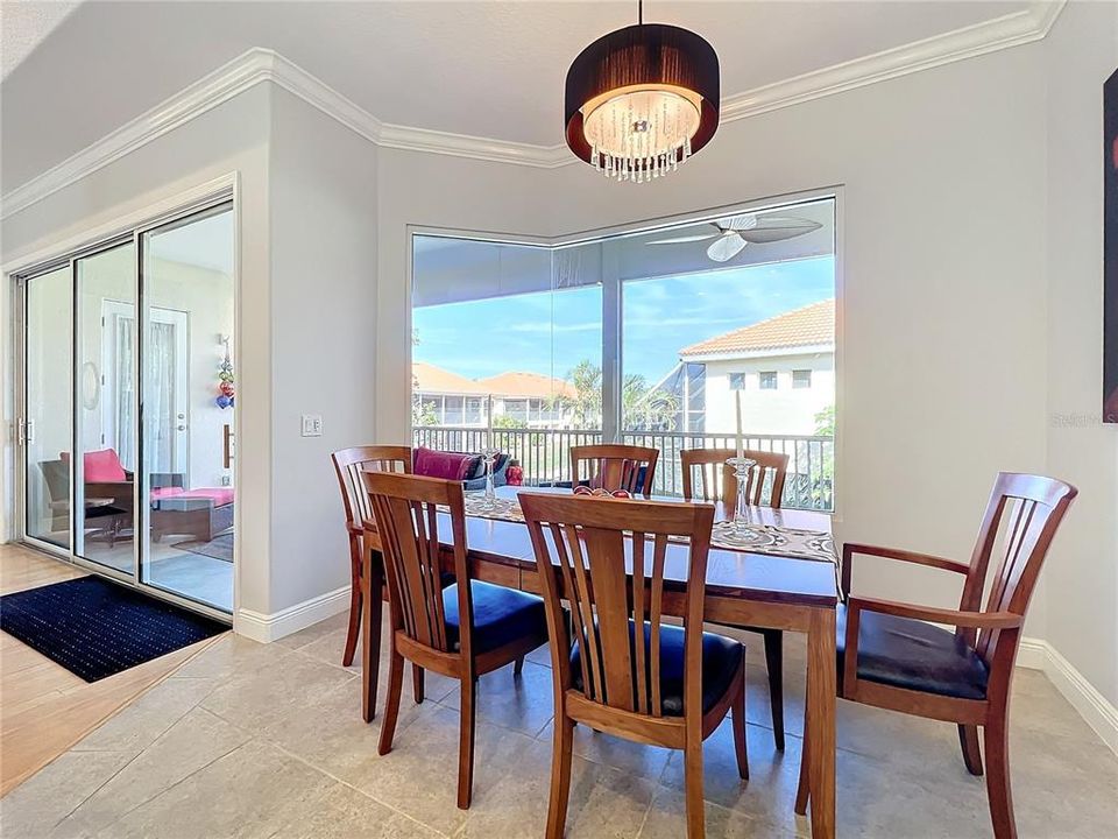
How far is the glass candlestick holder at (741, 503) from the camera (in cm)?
197.4
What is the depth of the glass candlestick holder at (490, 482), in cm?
246.1
